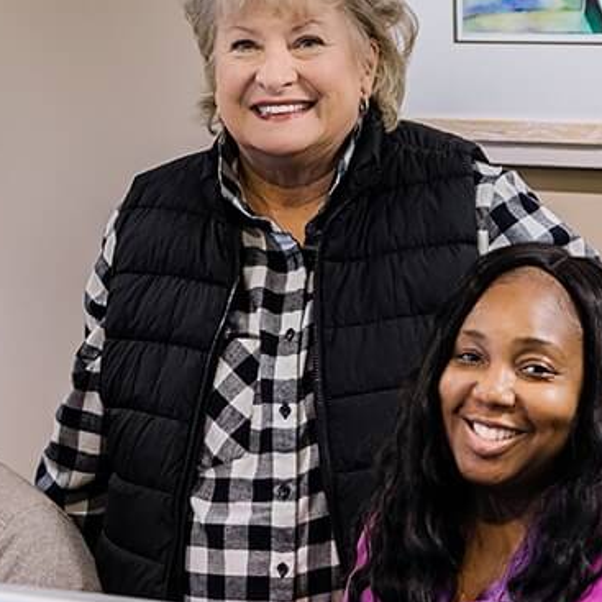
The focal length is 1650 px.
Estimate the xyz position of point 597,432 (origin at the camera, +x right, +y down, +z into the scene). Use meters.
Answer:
(0.30, 0.13, 1.69)

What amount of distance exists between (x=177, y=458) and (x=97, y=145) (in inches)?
41.5

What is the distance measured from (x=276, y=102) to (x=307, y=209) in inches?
6.4

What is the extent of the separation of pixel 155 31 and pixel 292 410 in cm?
108

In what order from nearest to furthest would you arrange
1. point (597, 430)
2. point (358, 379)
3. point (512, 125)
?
point (597, 430), point (358, 379), point (512, 125)

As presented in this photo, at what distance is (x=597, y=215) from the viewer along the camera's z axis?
260 centimetres

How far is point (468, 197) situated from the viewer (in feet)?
7.03

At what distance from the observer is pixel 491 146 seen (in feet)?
8.63

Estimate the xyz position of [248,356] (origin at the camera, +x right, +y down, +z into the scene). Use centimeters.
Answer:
(-7, 7, 216)

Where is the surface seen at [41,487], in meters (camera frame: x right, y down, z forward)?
(-0.37, 0.27, 2.34)

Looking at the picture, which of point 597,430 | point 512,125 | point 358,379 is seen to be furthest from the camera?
point 512,125

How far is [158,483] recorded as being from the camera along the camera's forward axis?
2.16 metres

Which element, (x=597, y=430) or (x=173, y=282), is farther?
(x=173, y=282)

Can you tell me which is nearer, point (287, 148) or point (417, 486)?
point (417, 486)

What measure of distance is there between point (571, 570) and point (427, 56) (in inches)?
47.2

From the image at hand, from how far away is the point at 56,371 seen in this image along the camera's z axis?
3169mm

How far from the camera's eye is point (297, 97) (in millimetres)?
2128

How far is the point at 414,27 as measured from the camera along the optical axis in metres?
2.30

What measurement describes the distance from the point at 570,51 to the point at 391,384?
2.41 feet

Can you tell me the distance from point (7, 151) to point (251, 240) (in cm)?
104

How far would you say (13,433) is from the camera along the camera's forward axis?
10.6 ft

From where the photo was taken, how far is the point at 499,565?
5.75ft
